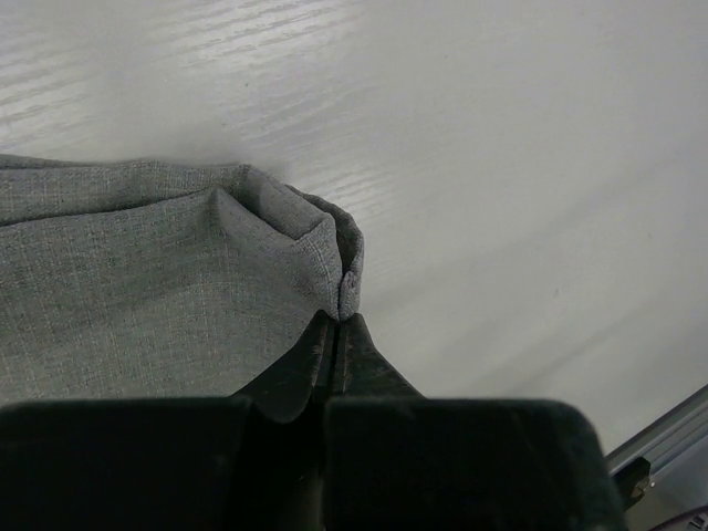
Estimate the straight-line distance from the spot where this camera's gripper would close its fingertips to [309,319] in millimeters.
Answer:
32

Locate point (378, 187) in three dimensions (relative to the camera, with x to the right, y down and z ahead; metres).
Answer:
(0.010, -0.038, 0.196)

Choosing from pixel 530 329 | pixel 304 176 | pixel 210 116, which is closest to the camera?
pixel 210 116

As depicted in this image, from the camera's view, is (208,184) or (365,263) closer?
(208,184)

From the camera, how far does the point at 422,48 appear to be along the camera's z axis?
0.587ft

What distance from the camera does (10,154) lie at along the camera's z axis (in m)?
0.13

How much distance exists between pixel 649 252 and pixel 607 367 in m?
0.10

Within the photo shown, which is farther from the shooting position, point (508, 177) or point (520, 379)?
point (520, 379)

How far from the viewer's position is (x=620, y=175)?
26.8 centimetres

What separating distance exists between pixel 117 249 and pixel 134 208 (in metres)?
0.02

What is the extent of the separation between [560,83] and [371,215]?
0.12m

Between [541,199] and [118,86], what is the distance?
21.2cm

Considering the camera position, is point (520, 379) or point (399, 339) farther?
point (520, 379)

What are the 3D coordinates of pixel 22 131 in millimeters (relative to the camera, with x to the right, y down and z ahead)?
(-104, -44, 133)

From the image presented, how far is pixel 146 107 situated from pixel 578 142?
217 mm

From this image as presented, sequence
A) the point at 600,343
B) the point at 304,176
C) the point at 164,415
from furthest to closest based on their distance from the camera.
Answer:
1. the point at 600,343
2. the point at 304,176
3. the point at 164,415

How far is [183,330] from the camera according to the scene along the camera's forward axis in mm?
181

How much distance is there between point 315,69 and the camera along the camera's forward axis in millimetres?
164

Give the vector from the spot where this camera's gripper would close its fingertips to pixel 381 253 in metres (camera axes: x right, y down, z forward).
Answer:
(0.017, -0.025, 0.061)

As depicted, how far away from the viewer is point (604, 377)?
0.36 meters

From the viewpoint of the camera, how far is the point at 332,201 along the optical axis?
0.618ft

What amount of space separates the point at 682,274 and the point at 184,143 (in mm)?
389

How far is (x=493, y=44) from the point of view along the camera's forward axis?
19.3cm

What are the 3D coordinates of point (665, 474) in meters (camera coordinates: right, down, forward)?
(0.382, 0.251, 0.531)

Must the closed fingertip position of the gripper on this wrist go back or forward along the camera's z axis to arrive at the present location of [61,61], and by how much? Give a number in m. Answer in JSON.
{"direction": "back", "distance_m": 0.019}

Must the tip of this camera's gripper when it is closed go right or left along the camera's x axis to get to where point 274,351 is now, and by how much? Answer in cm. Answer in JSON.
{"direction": "left", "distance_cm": 3.2}

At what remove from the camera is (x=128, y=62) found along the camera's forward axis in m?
0.14
